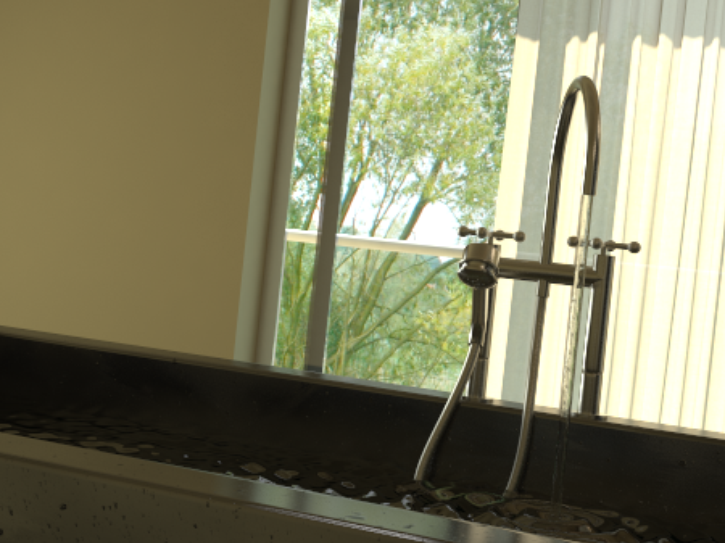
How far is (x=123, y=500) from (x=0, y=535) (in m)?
0.12

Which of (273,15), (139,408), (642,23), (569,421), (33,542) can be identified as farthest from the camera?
(273,15)

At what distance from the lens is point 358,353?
469 cm

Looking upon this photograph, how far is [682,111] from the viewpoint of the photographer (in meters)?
4.12

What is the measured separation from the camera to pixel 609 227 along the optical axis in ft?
13.7

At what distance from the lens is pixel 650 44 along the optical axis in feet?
13.6

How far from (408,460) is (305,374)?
0.71 ft

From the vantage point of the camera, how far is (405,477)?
6.63 ft

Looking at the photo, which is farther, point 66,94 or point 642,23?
point 66,94

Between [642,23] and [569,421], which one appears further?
[642,23]

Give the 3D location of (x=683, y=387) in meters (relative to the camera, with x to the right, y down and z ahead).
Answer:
(0.89, 0.32, 4.09)

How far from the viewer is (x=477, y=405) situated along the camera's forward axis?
204 cm

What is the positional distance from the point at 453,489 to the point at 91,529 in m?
0.88

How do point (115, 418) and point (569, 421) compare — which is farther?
point (115, 418)

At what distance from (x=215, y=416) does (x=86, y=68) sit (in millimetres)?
2958

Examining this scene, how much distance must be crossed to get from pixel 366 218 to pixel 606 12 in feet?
3.37

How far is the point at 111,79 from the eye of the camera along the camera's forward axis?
4.86m

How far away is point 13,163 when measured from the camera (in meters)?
5.01

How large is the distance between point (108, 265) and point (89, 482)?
12.4 feet

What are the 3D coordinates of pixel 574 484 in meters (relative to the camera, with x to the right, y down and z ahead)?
(0.29, 0.29, 1.99)

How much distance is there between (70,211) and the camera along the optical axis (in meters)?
4.92

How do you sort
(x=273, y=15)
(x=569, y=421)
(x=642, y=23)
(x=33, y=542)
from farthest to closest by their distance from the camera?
(x=273, y=15)
(x=642, y=23)
(x=569, y=421)
(x=33, y=542)

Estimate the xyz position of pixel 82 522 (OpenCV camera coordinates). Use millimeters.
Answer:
(-227, 204, 1148)
